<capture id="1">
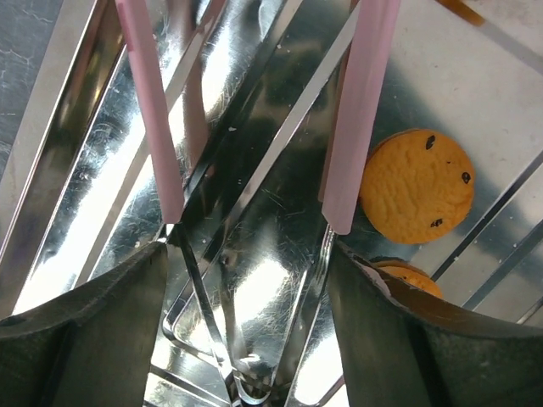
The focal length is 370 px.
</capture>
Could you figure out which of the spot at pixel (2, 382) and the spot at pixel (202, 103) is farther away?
The spot at pixel (202, 103)

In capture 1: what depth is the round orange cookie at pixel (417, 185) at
5.4 in

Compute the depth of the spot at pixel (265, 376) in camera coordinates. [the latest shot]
6.9 in

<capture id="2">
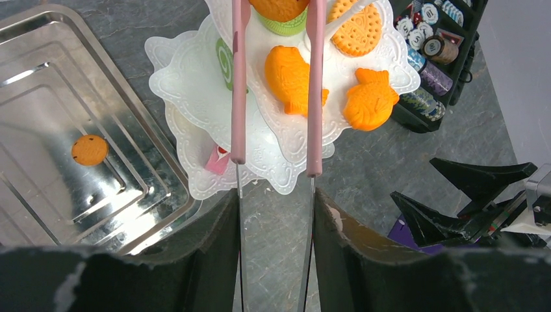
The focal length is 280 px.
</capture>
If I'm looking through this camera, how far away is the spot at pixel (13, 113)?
14.3 in

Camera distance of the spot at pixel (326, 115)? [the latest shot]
8.6 in

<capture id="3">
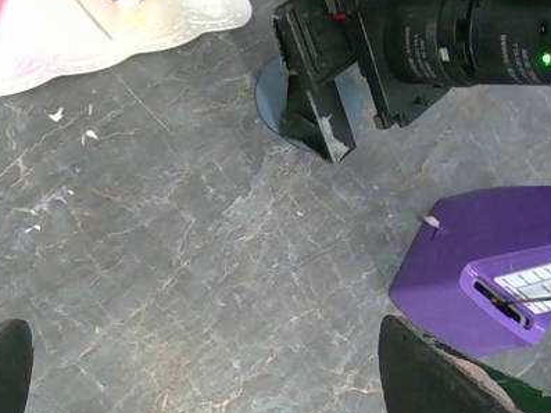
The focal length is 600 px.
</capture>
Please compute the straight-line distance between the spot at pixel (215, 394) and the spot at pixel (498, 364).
9.7 in

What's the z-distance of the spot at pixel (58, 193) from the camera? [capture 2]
14.8 in

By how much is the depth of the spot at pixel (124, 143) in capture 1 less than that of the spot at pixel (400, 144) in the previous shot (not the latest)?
16.2 in

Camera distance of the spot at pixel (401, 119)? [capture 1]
5.4 in

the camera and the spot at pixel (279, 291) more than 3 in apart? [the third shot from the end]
Yes

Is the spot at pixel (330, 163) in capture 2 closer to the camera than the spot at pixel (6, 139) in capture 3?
No

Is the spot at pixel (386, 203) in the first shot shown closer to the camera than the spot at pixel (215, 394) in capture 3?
Yes

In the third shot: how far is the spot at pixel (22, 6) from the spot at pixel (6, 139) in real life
3.6 in

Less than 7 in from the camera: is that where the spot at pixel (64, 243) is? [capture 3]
No

